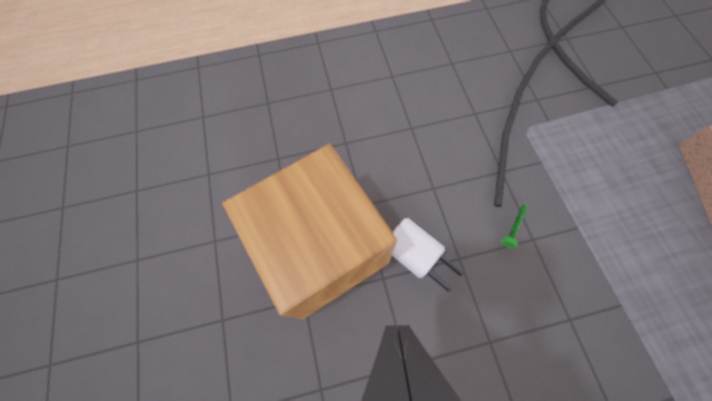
Centering the claw on the block at x=310, y=232 means moving it 0.035 m left and 0.013 m up.
The side offset from the fingertips to the plug works out to 0.025 m right.
To center on the bolt, the arm must translate right.
From the lens, the bolt is about 0.217 m away.
The lateral shift required before the jaws line up with the spot at x=337, y=269 is 0.022 m left.
The scene depth at the block at x=310, y=232 is 0.160 m.
In camera coordinates, the spot at x=306, y=183 has a depth of 0.169 m.
In the photo, the spot at x=220, y=149 is found to the left of the gripper.
